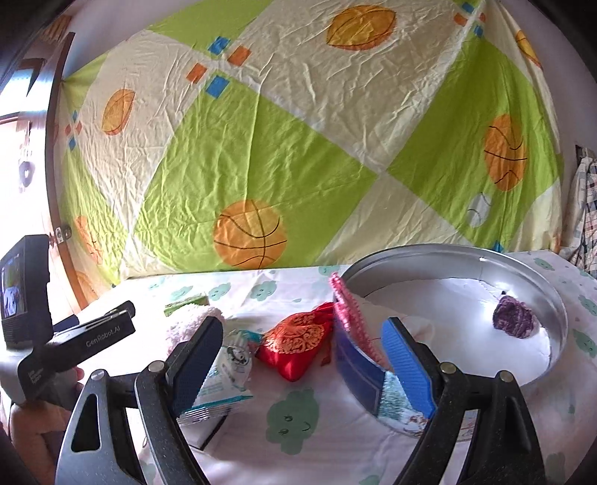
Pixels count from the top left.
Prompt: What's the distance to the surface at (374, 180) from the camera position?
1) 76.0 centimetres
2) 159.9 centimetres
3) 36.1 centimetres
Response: 3

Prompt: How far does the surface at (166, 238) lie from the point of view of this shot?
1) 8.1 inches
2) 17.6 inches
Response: 2

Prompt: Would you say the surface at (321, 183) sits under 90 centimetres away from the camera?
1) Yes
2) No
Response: 1

